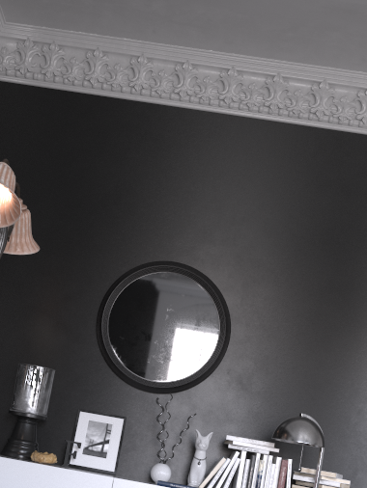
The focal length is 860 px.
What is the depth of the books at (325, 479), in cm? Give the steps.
Edge pixels: (292, 475), (350, 481)
True size ≈ 37.9 cm
Size in pixels = sqrt((350 - 292)^2 + (481 - 475)^2) = 58 px
Depth = focal length * true size / size in pixels = 860 * 37.9 / 58 = 562.0 cm
